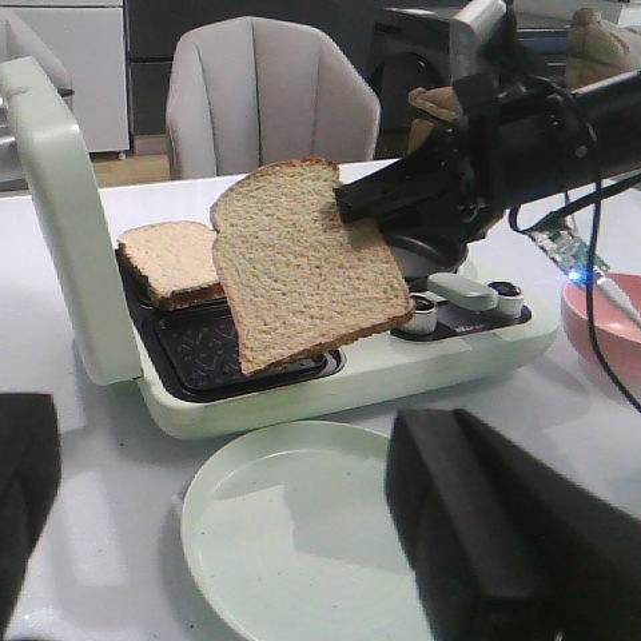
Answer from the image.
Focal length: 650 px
Operator: Looking at this image, is the bread @ (314, 283) too wide for a gripper whose fingers open to 7 cm? (Y/N)
Robot: Y
Operator: in the photo, does the bread @ (314, 283) have to go down or up to get to the plate @ (294, 553)?
Robot: down
Operator: Given the location of the plate @ (294, 553), what camera-frame translation (left/right, up/down, forward/back) would bring the pink bowl @ (626, 347) to it?
Robot: left by 27.2 cm / down by 11.2 cm / back by 12.2 cm
Operator: In terms of the image's left and right, which way does the pink bowl @ (626, 347) go to reach the bread @ (314, 283)?
Robot: left
